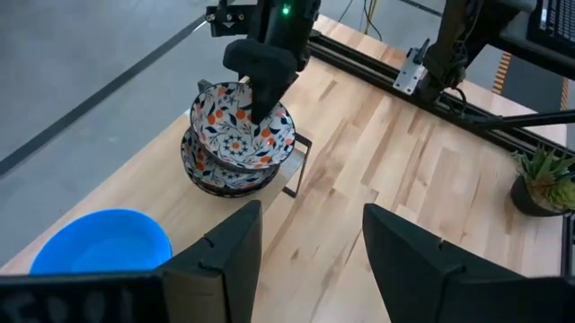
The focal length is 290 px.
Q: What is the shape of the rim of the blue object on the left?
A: The rim of the blue object is round.
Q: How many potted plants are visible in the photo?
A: There is one potted plant visible.
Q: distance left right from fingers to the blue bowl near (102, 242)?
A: 21.8 centimetres left
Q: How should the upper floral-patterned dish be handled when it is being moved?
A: It should be gripped securely by its edge and lowered gently so that it does not knock against other objects.
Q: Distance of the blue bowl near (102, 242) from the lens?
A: 31.8 centimetres
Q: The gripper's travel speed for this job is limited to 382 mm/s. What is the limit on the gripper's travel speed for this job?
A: The gripper's travel speed is limited to 382 mm/s.
